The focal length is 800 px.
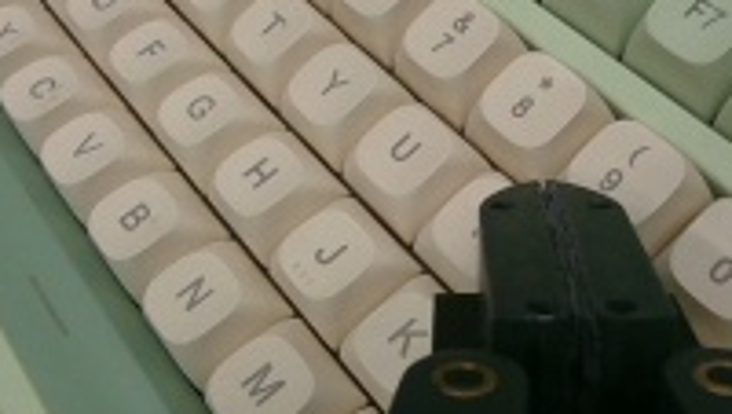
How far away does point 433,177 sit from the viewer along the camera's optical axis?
4.74 inches

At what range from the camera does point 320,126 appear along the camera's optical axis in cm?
13.2

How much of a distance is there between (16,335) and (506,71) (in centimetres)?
8.7

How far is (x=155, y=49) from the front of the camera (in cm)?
15.1

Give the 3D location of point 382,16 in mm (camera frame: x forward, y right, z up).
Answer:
(136, 3, 32)

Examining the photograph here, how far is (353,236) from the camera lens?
0.396 ft

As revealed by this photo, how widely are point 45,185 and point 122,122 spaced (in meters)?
0.018

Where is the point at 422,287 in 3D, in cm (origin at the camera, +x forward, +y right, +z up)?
(11.5, 0.9, -1.2)

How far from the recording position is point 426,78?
0.129 m

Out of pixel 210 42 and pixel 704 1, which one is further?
pixel 210 42

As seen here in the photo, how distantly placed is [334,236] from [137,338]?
0.034m

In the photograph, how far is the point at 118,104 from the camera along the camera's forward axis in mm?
155

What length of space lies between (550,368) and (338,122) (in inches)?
2.78

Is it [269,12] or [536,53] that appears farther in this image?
[269,12]

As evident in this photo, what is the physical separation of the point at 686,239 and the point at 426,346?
0.038 meters

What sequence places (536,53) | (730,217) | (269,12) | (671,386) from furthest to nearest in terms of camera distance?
(269,12), (536,53), (730,217), (671,386)

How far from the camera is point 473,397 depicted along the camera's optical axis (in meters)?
0.064

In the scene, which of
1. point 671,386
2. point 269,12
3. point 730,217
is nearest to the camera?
point 671,386

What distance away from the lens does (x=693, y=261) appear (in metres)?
0.100

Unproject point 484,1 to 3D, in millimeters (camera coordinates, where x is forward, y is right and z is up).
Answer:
(137, 21, 36)

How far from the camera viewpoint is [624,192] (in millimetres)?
108

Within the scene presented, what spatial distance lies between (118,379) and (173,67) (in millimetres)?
56

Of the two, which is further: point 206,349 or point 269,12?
point 269,12
